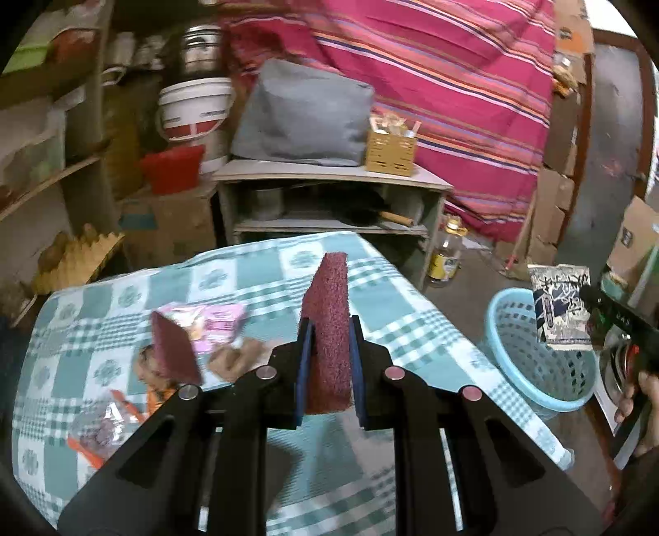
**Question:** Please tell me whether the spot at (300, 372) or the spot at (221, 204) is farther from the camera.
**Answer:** the spot at (221, 204)

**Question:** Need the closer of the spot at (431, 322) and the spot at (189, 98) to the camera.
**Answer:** the spot at (431, 322)

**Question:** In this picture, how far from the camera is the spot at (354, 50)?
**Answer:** approx. 765 millimeters

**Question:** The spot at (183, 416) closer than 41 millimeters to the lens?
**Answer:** no

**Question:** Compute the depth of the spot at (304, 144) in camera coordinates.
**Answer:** approx. 762 millimeters

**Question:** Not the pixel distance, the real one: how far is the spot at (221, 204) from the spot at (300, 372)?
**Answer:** approx. 778 millimeters

